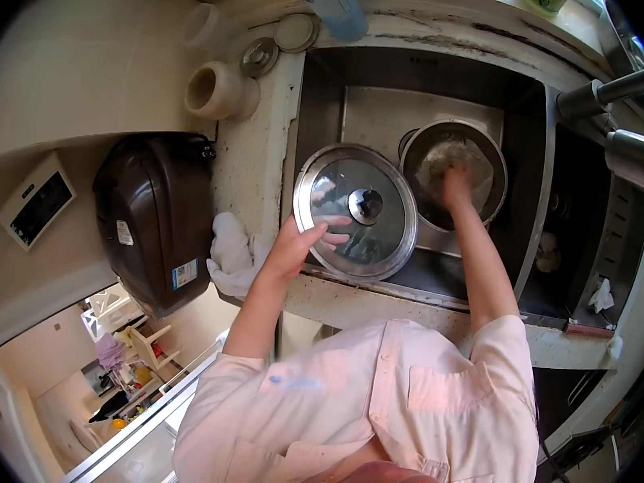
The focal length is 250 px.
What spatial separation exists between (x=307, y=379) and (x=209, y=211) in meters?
0.346

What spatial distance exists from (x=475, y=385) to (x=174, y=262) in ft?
1.521

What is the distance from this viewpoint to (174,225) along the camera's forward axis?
33.9cm

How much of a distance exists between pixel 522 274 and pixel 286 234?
1.259 ft

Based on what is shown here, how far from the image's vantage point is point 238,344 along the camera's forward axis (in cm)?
34.7

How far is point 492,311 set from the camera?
0.263m

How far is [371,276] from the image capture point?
376 millimetres

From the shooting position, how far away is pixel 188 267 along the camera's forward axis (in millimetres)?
404

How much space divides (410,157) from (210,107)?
395mm

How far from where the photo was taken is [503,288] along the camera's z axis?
26.8cm

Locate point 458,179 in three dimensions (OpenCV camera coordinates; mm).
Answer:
(257, -118, 404)

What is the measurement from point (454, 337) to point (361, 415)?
275 millimetres

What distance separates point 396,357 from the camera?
27.2 centimetres

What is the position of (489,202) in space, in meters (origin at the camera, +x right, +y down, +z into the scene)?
(0.357, -0.084, 0.435)

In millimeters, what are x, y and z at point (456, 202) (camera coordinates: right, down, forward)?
(237, -69, 386)

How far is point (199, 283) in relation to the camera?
0.454 metres

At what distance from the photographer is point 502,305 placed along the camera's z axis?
10.15 inches
